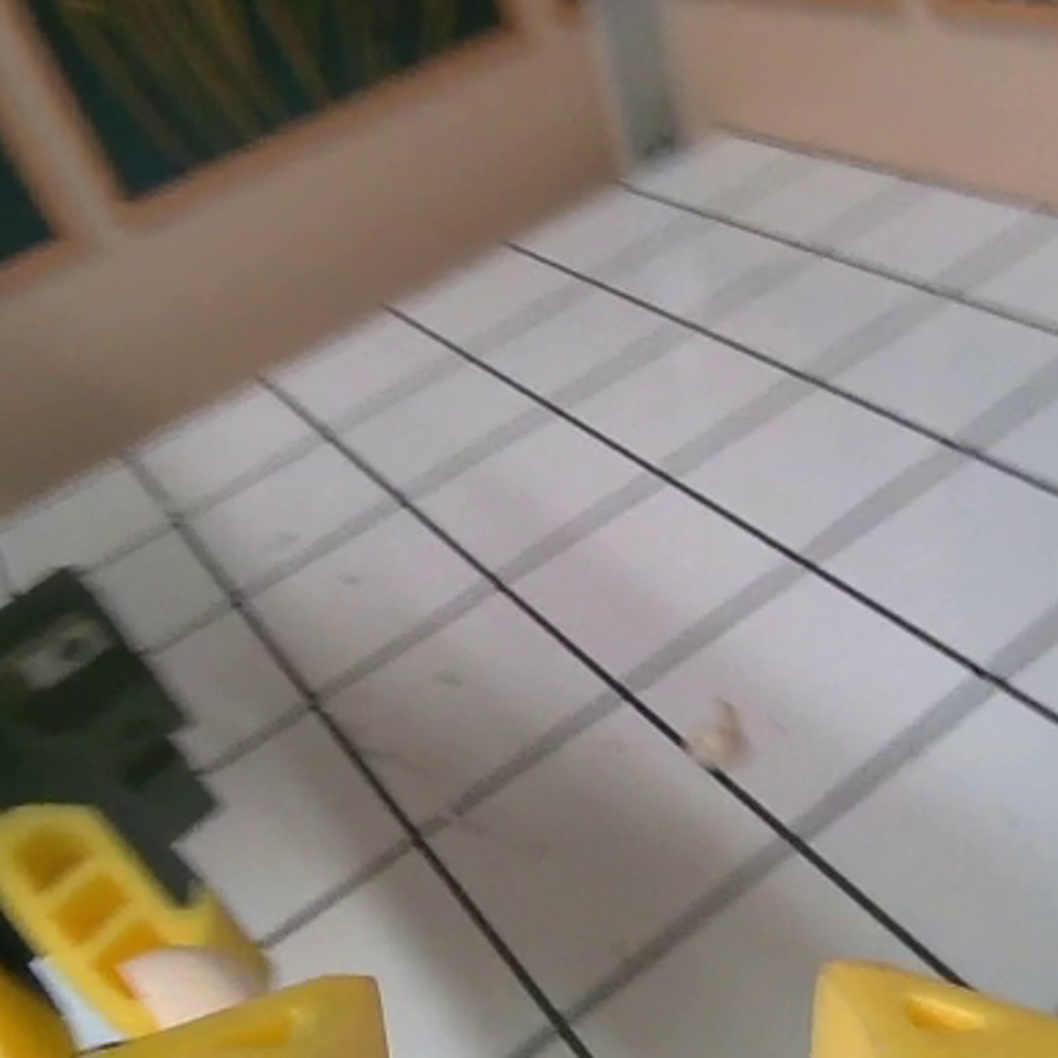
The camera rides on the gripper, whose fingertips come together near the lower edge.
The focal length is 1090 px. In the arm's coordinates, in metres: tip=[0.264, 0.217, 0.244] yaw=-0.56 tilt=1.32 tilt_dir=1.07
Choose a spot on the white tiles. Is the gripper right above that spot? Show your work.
White tiles: pixel (982, 505)
Going straight down, the gripper lands: below the picture
Error right in the picture: about 0.130 m
Error up in the picture: about 0.338 m
Picture right, in the arm's axes = (cos(yaw), sin(yaw)) = (cos(-0.56), sin(-0.56)) = (0.847, -0.531)
Picture up, in the arm's axes = (-sin(yaw), cos(yaw)) = (0.531, 0.847)
Move = error right * picture right + error up * picture up = 0.130 * (0.847, -0.531) + 0.338 * (0.531, 0.847) = (0.290, 0.217) m
New position = tip + move = (0.264, 0.217) + (0.290, 0.217) = (0.554, 0.434) m
Distance to move = sqrt(0.290^2 + 0.217^2) = 0.362 m
Lined up (within 0.02 m)? 0.362 >= 0.02, so no
